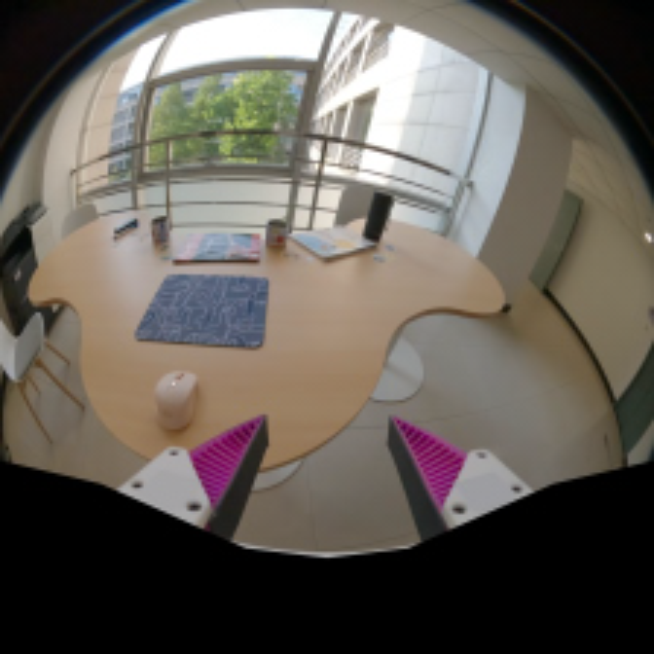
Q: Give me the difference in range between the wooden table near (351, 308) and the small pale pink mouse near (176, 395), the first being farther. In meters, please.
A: Roughly 0.311 meters.
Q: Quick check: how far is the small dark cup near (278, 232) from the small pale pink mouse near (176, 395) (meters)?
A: Roughly 0.601 meters.
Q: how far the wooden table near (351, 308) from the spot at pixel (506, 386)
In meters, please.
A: Roughly 1.686 meters.
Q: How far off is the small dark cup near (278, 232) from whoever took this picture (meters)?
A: Roughly 0.771 meters.
